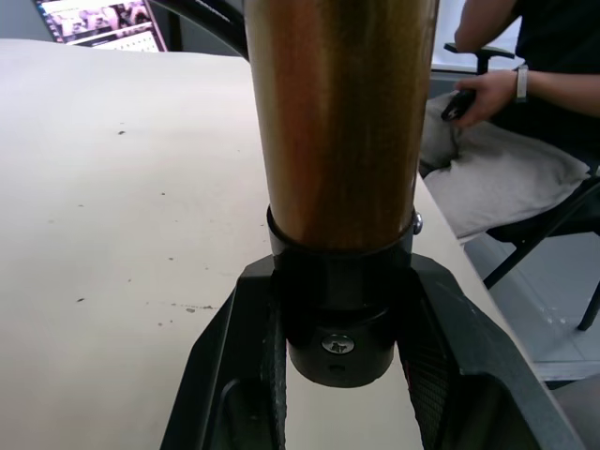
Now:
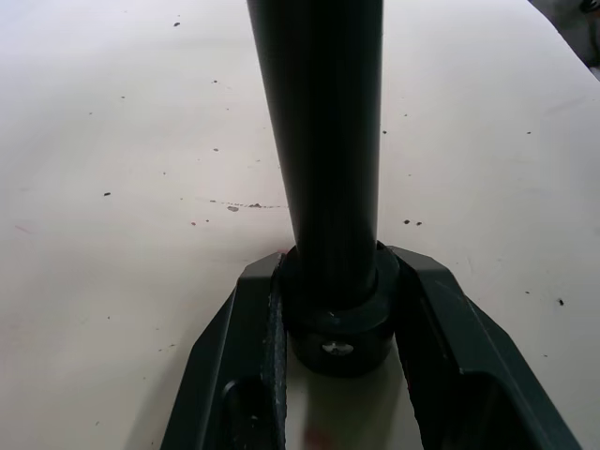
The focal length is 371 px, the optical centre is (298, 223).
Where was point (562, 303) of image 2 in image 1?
hidden
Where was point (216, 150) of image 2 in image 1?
[171, 259]
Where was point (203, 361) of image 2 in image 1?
on the gripper
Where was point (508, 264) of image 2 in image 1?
hidden
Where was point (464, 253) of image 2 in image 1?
hidden
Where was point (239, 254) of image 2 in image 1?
hidden
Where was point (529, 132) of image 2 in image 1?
hidden
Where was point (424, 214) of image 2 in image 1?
hidden
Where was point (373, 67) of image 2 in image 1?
on the gripper
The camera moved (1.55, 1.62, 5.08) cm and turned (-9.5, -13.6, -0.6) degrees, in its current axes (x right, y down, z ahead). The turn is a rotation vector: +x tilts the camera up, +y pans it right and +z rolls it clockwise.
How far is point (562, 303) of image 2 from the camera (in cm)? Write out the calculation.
In image 1: hidden, so can't triangulate
Depth ~ 10.5 cm
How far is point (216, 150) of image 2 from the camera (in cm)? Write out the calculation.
In image 1: (171, 259)
Lens distortion: small
Without the rotation = (171, 259) rotated by (9.5, 13.6, 0.6) degrees = (264, 196)
Shift in x = 264 - 216 = 48 px
Pixels from centre = 264 - 298 = -34 px
Depth = (focal length * move right - pixels from centre * move ahead) / shift = (371 * 1.55 - (-34) * 5.08) / 48 = (575.05 - (-172.72)) / 48 = 747.77 / 48 = 15.6 cm
